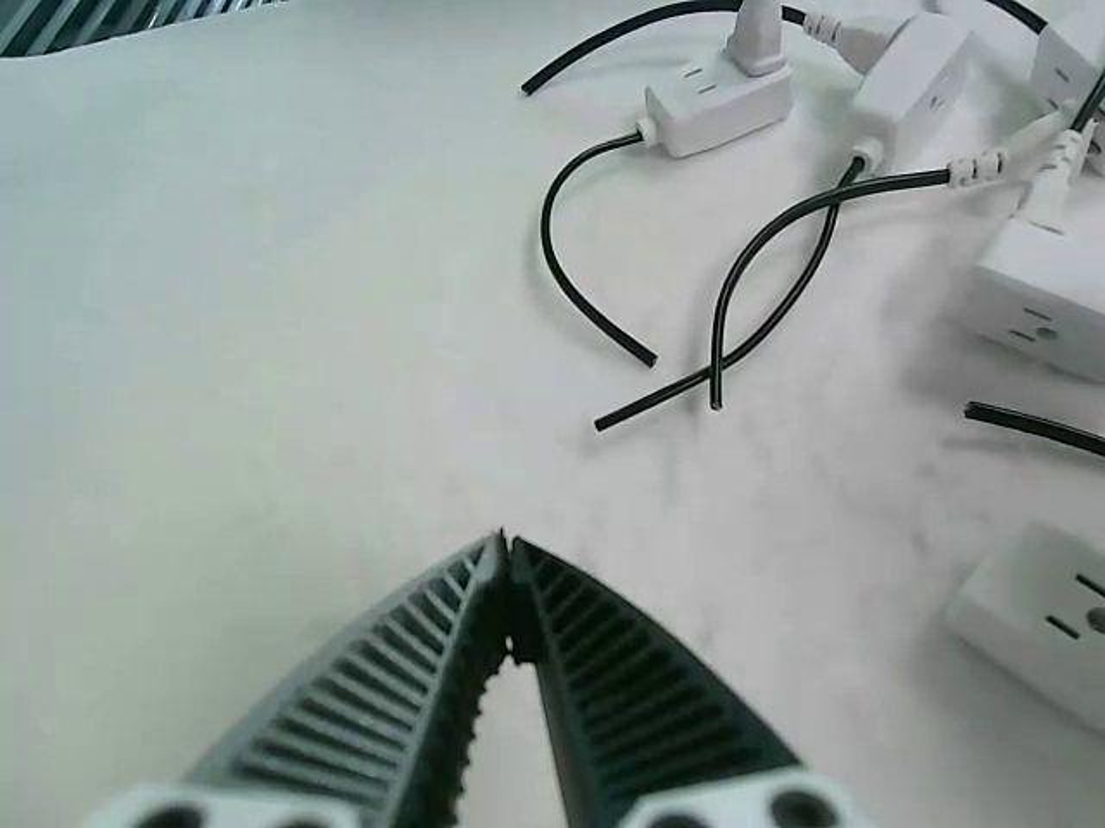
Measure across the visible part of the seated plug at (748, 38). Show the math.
Real size ≈ 1.9 cm
Edge pixels: (727, 40), (780, 37)
Size in the image = sqrt((780 - 727)^2 + (40 - 37)^2) = 53 px
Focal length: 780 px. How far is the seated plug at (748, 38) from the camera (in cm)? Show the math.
Depth = focal length * real size / size in the image = 780 * 1.9 / 53 = 28.0 cm
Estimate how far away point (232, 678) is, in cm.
22.6
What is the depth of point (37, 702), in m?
0.237
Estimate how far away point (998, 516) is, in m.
0.198
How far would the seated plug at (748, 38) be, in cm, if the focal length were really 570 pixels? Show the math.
Depth = focal length * real size / size in the image = 570 * 1.9 / 53 = 20.4 cm
